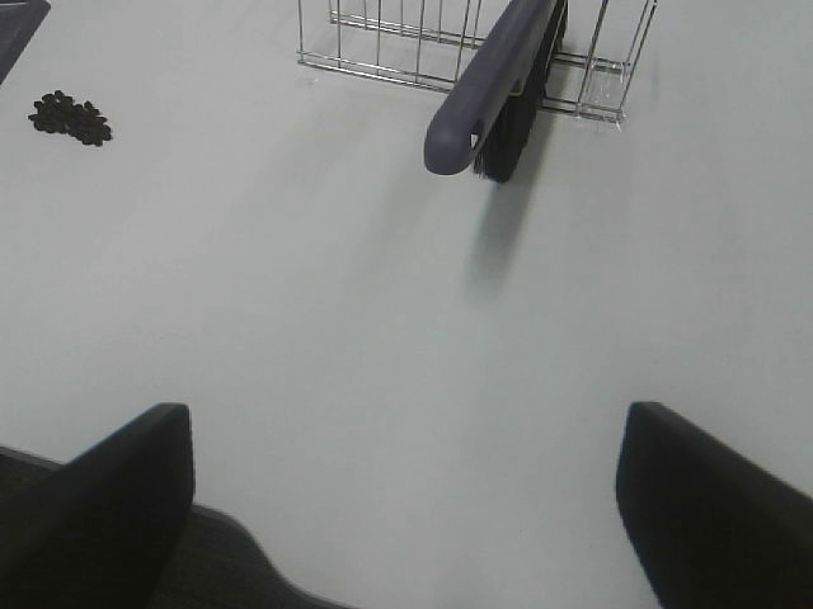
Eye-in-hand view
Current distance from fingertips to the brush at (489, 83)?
About 0.281 m straight-line.
